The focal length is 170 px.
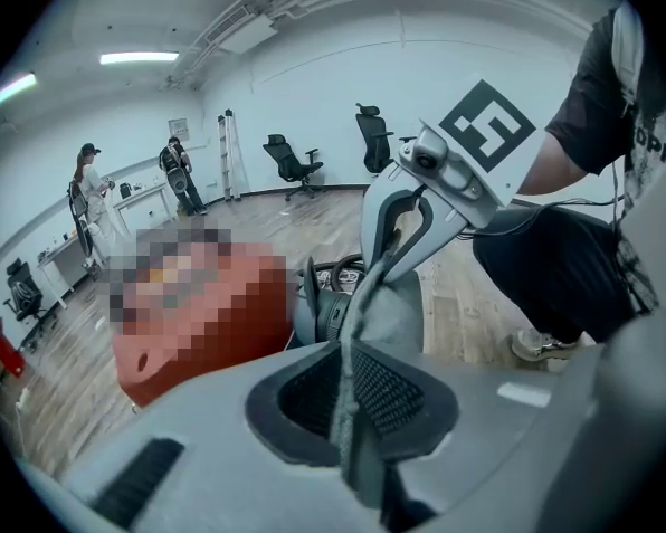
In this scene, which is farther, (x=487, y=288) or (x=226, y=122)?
(x=226, y=122)

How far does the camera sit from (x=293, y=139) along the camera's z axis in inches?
93.54

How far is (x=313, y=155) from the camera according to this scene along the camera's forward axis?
8.004 ft

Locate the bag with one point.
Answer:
(397, 313)

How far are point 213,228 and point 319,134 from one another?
2043mm

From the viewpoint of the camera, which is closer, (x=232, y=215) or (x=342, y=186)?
(x=232, y=215)

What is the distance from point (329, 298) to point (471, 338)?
57.1 cm

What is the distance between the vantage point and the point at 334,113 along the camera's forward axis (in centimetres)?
192.1

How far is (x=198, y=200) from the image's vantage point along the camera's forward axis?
2.654 metres

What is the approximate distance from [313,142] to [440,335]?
115.98 inches

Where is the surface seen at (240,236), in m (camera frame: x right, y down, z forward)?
(-0.854, -0.274, 1.445)

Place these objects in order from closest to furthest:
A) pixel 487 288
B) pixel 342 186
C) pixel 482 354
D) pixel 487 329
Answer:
pixel 482 354 → pixel 487 329 → pixel 487 288 → pixel 342 186

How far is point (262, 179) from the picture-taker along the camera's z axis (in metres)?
3.103

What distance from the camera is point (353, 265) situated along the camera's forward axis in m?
0.803

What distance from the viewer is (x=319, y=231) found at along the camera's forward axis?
128.8 centimetres

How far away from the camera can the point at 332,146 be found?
88.43 inches

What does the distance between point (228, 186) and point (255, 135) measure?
128.5 centimetres

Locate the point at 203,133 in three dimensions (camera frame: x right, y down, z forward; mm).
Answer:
(-3139, -3136, 2811)
